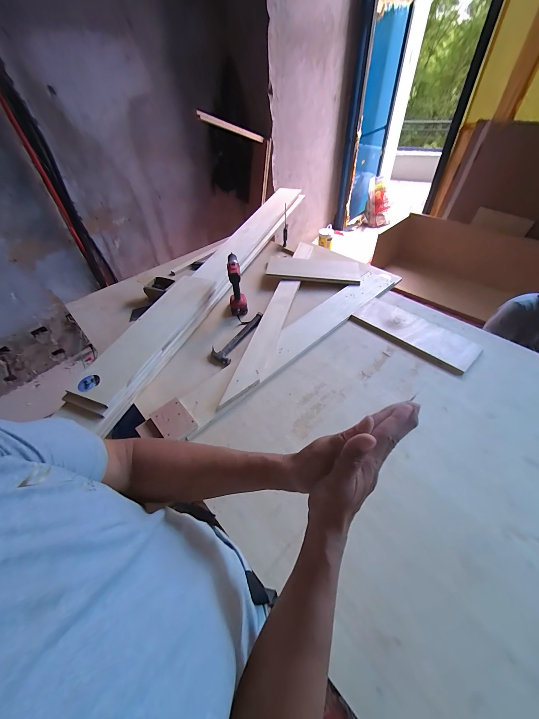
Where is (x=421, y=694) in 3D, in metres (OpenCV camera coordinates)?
(0.278, 0.613, 0.498)

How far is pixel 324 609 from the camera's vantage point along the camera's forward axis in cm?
29.8

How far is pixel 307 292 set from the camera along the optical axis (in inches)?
52.52

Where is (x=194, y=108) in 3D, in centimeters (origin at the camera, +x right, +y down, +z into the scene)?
(-43.3, -144.6, 159.4)

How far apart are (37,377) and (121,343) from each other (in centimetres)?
145.7

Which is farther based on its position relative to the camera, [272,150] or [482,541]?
[272,150]

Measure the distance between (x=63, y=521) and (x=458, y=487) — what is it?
888 mm

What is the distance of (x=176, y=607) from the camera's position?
0.26 meters

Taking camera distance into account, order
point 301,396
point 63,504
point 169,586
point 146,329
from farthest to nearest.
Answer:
point 146,329
point 301,396
point 169,586
point 63,504

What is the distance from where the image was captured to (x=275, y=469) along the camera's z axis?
0.35m

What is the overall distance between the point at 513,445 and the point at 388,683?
0.66 meters

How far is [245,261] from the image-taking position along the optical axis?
1.51 m

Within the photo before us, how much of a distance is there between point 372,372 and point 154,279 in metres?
1.09

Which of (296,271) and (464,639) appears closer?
(464,639)

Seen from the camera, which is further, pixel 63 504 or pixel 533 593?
pixel 533 593

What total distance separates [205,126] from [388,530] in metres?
2.30

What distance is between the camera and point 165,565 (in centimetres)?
29.5

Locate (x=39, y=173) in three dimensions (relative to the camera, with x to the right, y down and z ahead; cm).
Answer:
(-131.6, -106.4, 158.1)

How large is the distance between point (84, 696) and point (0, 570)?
92mm

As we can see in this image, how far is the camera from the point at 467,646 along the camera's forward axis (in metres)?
0.53

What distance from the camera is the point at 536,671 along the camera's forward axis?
19.09 inches

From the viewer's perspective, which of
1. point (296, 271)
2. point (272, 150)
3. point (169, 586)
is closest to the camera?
point (169, 586)

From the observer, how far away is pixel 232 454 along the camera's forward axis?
0.39 metres
